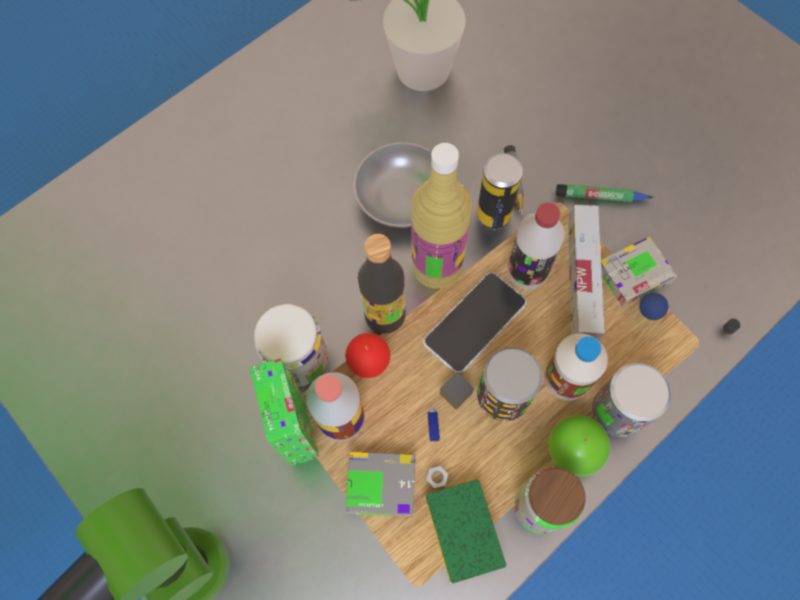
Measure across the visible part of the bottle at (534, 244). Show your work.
True span: about 5.9 cm
Edge pixels: (515, 238), (557, 252)
Apparent span = sqrt((557 - 515)^2 + (252 - 238)^2) = 44 px
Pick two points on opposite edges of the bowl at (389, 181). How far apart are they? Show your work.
True span: about 13.2 cm
Edge pixels: (375, 220), (404, 142)
Apparent span = sqrt((404 - 375)^2 + (220 - 142)^2) = 83 px
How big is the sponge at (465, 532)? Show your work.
True span: about 11.0 cm
Edge pixels: (452, 487), (478, 575)
Apparent span = sqrt((478 - 452)^2 + (575 - 487)^2) = 92 px
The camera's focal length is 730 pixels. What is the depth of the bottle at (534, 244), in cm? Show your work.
Distance from the camera = focal length * true span / apparent span = 730 * 5.9 / 44 = 97.9 cm
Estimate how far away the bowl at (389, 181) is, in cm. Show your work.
Distance from the camera = focal length * true span / apparent span = 730 * 13.2 / 83 = 116.1 cm
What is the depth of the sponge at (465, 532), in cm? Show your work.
Distance from the camera = focal length * true span / apparent span = 730 * 11.0 / 92 = 87.3 cm
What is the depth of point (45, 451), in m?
1.004
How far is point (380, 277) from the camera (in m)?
0.898
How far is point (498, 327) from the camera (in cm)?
104.8
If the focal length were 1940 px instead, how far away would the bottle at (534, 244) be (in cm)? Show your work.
Distance from the camera = focal length * true span / apparent span = 1940 * 5.9 / 44 = 260.1 cm
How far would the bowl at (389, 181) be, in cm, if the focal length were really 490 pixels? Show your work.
Distance from the camera = focal length * true span / apparent span = 490 * 13.2 / 83 = 77.9 cm
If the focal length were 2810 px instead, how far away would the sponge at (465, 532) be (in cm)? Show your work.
Distance from the camera = focal length * true span / apparent span = 2810 * 11.0 / 92 = 336.0 cm
